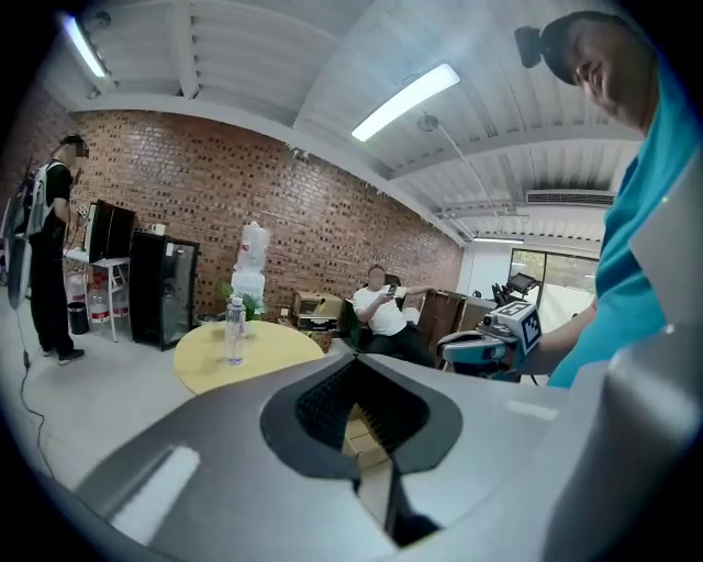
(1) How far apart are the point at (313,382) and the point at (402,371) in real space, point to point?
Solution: approx. 4.8 centimeters
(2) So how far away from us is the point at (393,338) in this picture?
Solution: approx. 161.0 centimeters
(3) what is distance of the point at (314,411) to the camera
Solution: approx. 6.7 centimeters
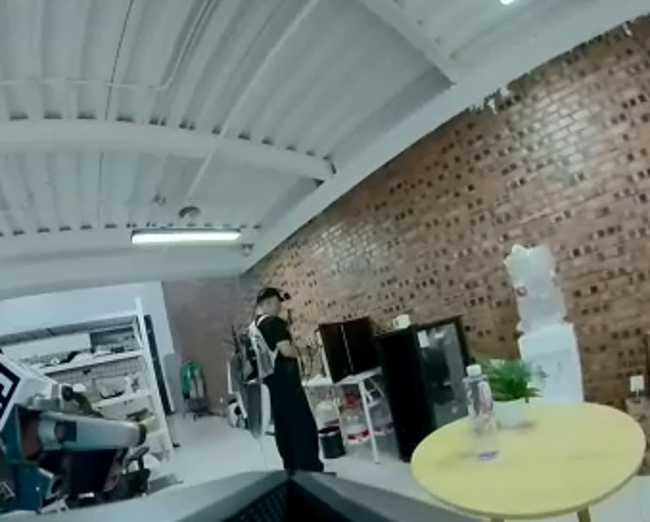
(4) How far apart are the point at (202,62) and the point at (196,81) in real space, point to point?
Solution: approx. 21.9 centimeters
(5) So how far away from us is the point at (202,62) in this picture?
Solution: approx. 234.8 centimeters
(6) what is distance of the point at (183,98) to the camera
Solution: approx. 262.7 centimeters
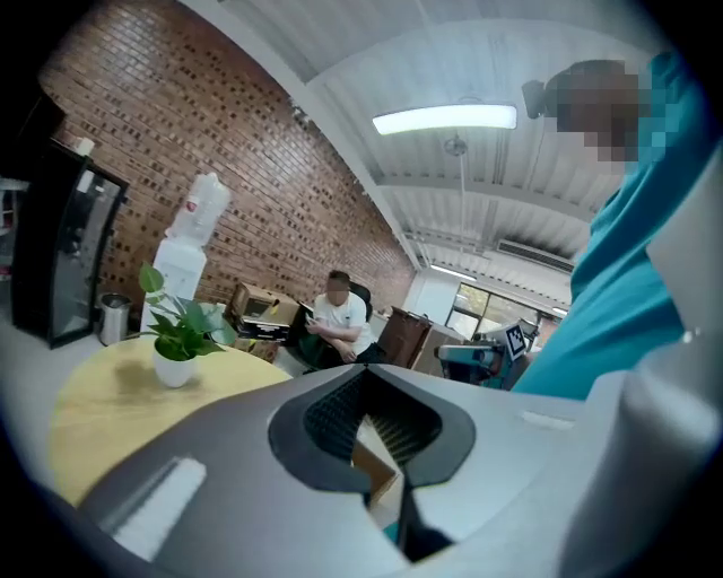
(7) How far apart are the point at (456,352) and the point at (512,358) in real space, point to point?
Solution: approx. 11.9 centimeters
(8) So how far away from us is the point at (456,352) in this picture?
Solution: approx. 27.5 centimeters
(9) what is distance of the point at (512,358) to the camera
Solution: approx. 25.1 centimeters
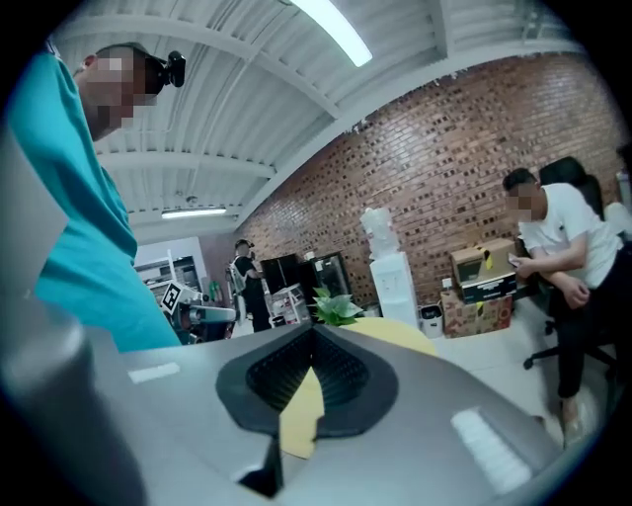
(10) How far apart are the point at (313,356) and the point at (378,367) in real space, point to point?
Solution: approx. 5.7 centimeters
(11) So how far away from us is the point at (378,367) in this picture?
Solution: approx. 5.3 centimeters
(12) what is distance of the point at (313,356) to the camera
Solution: approx. 9.4 centimeters
